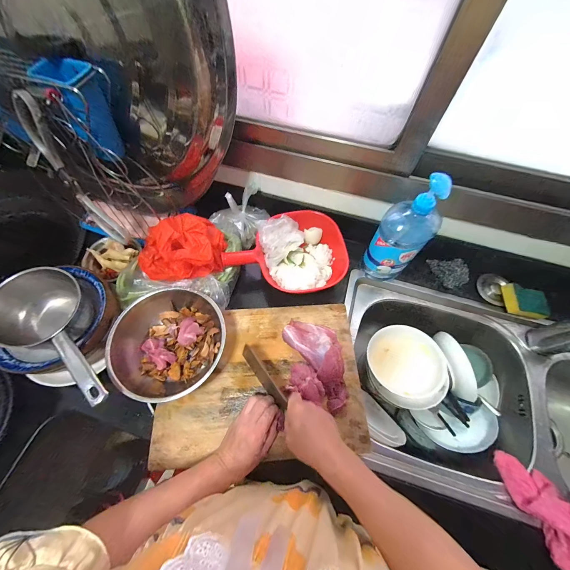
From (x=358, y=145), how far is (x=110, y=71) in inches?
16.77

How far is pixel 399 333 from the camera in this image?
64.4 cm

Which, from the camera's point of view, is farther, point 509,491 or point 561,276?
point 561,276

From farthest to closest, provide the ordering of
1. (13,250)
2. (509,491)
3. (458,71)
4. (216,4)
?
1. (13,250)
2. (509,491)
3. (458,71)
4. (216,4)

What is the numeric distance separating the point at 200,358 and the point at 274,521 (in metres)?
0.306

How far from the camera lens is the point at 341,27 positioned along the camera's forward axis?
0.379 meters

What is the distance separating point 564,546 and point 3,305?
1.035 m

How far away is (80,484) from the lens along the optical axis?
0.554m

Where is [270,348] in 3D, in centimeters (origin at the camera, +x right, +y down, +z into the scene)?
(-3.1, 13.5, 53.9)

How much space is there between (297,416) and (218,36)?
557 millimetres

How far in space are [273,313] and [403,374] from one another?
36.3 cm

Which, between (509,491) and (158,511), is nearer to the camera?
(158,511)

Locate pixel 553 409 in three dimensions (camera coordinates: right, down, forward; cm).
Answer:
(75.4, 34.9, 70.8)

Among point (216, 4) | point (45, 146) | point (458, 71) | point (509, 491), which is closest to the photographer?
point (216, 4)

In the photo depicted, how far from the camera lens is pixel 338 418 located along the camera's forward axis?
484 mm

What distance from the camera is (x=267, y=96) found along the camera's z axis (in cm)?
46.2

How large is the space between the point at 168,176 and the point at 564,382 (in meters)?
1.159

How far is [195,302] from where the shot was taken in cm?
56.8

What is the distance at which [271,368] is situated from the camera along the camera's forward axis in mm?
515

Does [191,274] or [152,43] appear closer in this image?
[152,43]

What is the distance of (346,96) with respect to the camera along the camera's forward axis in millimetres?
441

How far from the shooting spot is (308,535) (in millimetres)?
260

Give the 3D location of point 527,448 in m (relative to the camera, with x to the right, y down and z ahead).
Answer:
(0.492, 0.331, 0.513)
